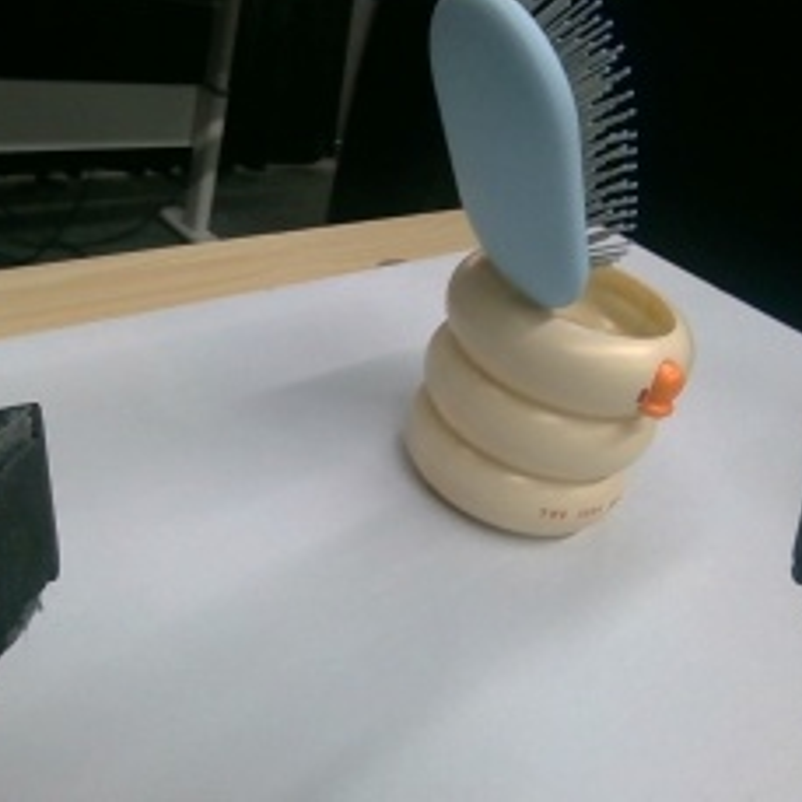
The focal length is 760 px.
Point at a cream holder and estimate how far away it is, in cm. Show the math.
Position in the image: (555, 383)
Endpoints: (430, 355), (653, 429)
Size in pixels = sqrt((653 - 430)^2 + (429 - 355)^2) = 235 px
Physical size: about 9.2 cm
Distance = focal length * physical size / size in pixels = 760 * 9.2 / 235 = 29.8 cm
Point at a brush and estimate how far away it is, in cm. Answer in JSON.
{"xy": [534, 92], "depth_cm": 20.8}
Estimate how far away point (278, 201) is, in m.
2.277
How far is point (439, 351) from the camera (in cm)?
31.6
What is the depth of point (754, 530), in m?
0.370
